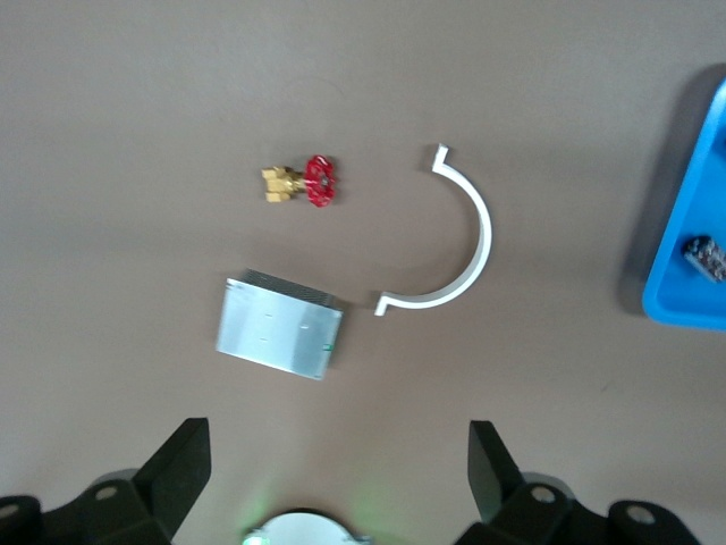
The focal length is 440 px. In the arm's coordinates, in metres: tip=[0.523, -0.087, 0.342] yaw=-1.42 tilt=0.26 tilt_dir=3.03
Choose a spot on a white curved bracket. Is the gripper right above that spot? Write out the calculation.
White curved bracket: at (449, 292)
Going straight down, the gripper lands at: (378, 228)
Gap right in the picture ≈ 0.081 m
Gap up in the picture ≈ -0.069 m
Picture right, in the arm's axes = (cos(yaw), sin(yaw)) = (cos(-1.42), sin(-1.42)) = (0.150, -0.989)
Picture up, in the arm's axes = (-sin(yaw), cos(yaw)) = (0.989, 0.150)
Move = gap right × picture right + gap up × picture up = 0.081 × (0.150, -0.989) + (-0.069) × (0.989, 0.150) = (-0.056, -0.090) m
New position = tip + move = (0.523, -0.087) + (-0.056, -0.090) = (0.467, -0.177) m
Length of the move = √((-0.056)² + (-0.090)²) = 0.106 m
Lined up (within 0.02 m)? 0.106 ≥ 0.02, so no
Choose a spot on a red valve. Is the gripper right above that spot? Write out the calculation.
Red valve: at (319, 170)
Going straight down, the gripper lands at: (378, 228)
Gap right in the picture ≈ -0.056 m
Gap up in the picture ≈ 0.068 m
Picture right, in the arm's axes = (cos(yaw), sin(yaw)) = (cos(-1.42), sin(-1.42)) = (0.150, -0.989)
Picture up, in the arm's axes = (-sin(yaw), cos(yaw)) = (0.989, 0.150)
Move = gap right × picture right + gap up × picture up = -0.056 × (0.150, -0.989) + 0.068 × (0.989, 0.150) = (0.059, 0.066) m
New position = tip + move = (0.523, -0.087) + (0.059, 0.066) = (0.582, -0.021) m
Length of the move = √(0.059² + 0.066²) = 0.089 m
Lined up (within 0.02 m)? 0.089 ≥ 0.02, so no
